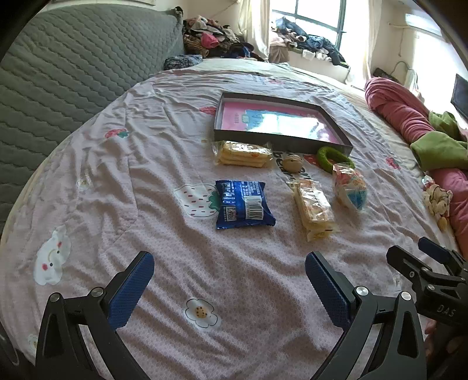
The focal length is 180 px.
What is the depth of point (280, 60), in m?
1.985
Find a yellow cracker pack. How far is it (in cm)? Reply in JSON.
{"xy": [243, 153], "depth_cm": 28.4}
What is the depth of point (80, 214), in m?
0.201
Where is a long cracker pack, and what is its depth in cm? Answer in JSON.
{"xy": [314, 207], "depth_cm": 20.3}
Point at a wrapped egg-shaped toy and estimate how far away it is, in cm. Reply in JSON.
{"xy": [350, 190], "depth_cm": 21.5}
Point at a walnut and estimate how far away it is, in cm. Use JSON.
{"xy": [293, 163], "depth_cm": 28.8}
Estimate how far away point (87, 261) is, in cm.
15.5
